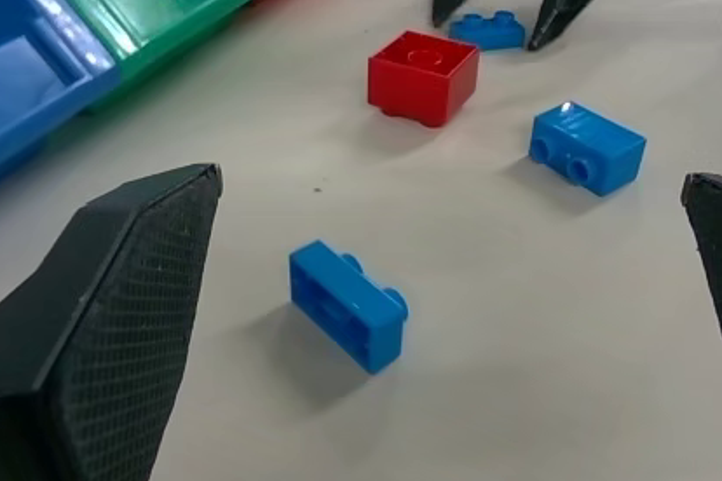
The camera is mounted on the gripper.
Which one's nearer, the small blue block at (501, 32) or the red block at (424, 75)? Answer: red block
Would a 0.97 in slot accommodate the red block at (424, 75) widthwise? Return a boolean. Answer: False
